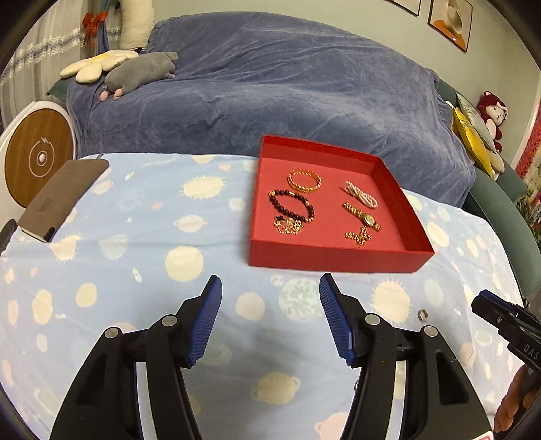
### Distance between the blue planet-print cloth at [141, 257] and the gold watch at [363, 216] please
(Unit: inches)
12.3

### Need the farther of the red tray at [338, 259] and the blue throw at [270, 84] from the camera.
blue throw

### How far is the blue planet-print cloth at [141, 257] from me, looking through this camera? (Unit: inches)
8.3

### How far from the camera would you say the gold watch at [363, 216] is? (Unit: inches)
11.9

